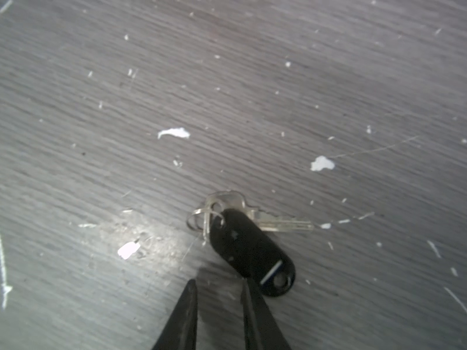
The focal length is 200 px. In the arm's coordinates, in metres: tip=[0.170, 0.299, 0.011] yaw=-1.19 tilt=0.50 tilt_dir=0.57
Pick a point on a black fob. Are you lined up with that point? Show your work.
Black fob: pixel (252, 251)
Where the gripper would land: (220, 284)
Gap right in the picture ≈ 0.016 m
Gap up in the picture ≈ 0.017 m
Picture right, in the arm's axes = (cos(yaw), sin(yaw)) = (cos(-1.19), sin(-1.19)) = (0.372, -0.928)
Picture up, in the arm's axes = (-sin(yaw), cos(yaw)) = (0.928, 0.372)
Move = gap right × picture right + gap up × picture up = 0.016 × (0.372, -0.928) + 0.017 × (0.928, 0.372) = (0.022, -0.009) m
Target = tip + move = (0.170, 0.299) + (0.022, -0.009) = (0.192, 0.290) m
Length of the move = √(0.022² + (-0.009)²) = 0.024 m
Lined up (within 0.02 m)? 0.024 ≥ 0.02, so no
